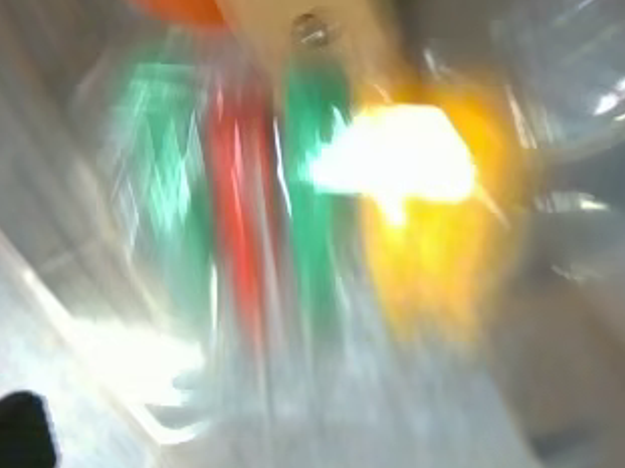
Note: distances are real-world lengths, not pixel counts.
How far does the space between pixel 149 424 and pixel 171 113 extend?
113mm

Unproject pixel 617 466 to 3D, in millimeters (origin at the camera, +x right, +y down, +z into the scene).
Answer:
(123, 93, 261)

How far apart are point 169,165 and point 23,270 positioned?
0.178 feet

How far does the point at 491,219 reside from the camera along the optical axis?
0.191 m

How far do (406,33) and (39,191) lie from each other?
0.344 feet

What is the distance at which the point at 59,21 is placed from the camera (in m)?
0.152

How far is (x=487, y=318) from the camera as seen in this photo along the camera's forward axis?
212mm

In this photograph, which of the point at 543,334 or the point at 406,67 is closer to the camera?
the point at 406,67

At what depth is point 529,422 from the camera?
0.241 meters

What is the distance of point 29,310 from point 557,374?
175 millimetres

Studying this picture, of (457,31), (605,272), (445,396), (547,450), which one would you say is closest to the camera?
(457,31)

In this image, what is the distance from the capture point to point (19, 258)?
18.7 centimetres

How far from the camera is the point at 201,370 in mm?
215

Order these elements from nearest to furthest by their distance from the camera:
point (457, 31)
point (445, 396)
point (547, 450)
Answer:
point (457, 31) → point (445, 396) → point (547, 450)

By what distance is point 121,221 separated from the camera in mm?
183

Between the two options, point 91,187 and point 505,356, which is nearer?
point 91,187

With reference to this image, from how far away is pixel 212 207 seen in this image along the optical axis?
18.2 cm

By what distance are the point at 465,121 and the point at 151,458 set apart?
0.158m

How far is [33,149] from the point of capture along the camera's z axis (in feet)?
0.556

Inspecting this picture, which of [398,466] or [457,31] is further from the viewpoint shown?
[398,466]

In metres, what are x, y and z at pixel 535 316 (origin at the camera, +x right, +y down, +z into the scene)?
(0.074, 0.027, 0.213)

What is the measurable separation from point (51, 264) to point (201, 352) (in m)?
0.053

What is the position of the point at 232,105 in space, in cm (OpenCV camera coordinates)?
(-2.0, -3.3, 16.6)
